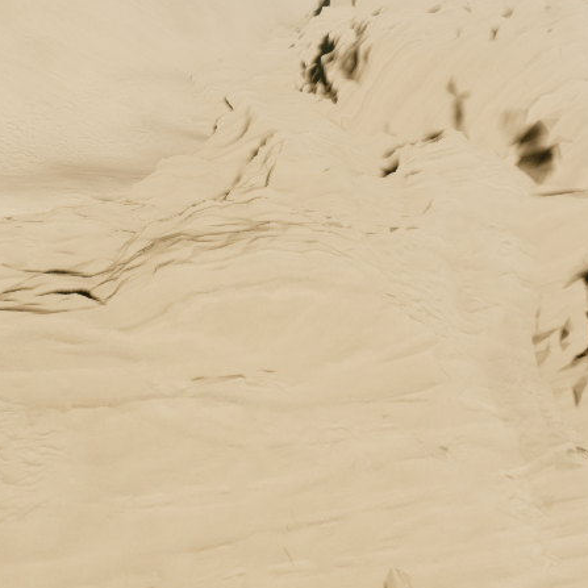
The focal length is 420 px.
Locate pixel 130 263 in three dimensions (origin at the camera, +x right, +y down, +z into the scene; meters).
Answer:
(-5.60, -1.02, 14.05)

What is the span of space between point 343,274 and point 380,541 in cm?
894

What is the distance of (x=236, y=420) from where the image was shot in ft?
42.6

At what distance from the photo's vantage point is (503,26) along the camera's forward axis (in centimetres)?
2304

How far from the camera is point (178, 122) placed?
34.9 m

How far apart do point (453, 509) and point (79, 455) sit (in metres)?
11.8

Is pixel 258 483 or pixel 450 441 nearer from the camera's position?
pixel 258 483

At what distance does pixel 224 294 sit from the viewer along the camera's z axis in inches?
484

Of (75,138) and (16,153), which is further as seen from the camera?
(75,138)

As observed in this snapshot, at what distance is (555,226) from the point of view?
22.3 meters

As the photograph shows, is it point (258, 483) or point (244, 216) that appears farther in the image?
point (244, 216)

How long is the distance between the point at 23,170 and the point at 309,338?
74.8 ft

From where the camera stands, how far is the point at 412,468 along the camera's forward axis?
1367 centimetres

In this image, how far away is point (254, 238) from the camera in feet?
44.2

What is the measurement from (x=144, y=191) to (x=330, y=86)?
16.7 m

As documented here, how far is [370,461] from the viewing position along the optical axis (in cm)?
1374

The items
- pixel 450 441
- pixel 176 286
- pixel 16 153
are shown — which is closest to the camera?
pixel 176 286

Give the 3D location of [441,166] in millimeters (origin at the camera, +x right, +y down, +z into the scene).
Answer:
(7613, -6648, 22723)

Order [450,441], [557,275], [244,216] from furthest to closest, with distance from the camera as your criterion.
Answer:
1. [557,275]
2. [244,216]
3. [450,441]

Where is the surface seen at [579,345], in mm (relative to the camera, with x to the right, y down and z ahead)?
(12975, 2373, 20136)

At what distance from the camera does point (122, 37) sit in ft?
119

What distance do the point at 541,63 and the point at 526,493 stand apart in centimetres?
1945

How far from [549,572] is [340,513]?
25.2ft
